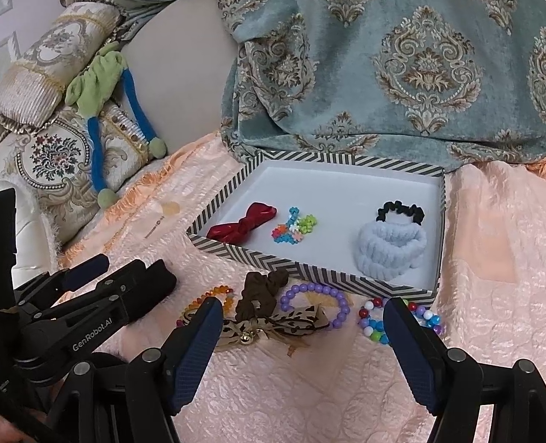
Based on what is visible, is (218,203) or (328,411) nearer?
(328,411)

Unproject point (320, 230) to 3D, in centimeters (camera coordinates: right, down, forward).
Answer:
(6.3, 1.2, 34.8)

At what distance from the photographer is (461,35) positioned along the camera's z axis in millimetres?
292

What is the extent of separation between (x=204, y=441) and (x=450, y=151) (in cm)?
55.9

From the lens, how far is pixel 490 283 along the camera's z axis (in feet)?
0.69

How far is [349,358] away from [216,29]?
740 mm

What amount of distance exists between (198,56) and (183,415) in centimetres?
77.8

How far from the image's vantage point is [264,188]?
18.07 inches

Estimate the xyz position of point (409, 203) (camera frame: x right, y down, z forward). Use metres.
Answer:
(0.194, -0.028, 0.340)

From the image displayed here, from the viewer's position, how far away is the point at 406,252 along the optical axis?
234mm

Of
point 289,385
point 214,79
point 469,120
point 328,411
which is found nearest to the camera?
point 328,411

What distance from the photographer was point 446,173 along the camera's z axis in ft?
1.22

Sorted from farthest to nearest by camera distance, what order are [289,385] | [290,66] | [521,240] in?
[290,66], [521,240], [289,385]

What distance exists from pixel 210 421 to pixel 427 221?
1.152 ft

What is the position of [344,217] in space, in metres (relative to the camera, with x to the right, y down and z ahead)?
(0.099, -0.007, 0.355)

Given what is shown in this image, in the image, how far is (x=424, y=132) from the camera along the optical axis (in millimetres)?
413

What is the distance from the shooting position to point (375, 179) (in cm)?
39.7

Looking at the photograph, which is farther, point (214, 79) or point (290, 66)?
point (214, 79)

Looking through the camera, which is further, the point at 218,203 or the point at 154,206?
the point at 154,206

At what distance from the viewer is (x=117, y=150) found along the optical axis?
73.7 cm

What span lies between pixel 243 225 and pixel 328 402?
249 millimetres

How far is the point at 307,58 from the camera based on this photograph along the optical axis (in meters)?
0.45

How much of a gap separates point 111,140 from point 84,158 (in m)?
0.12
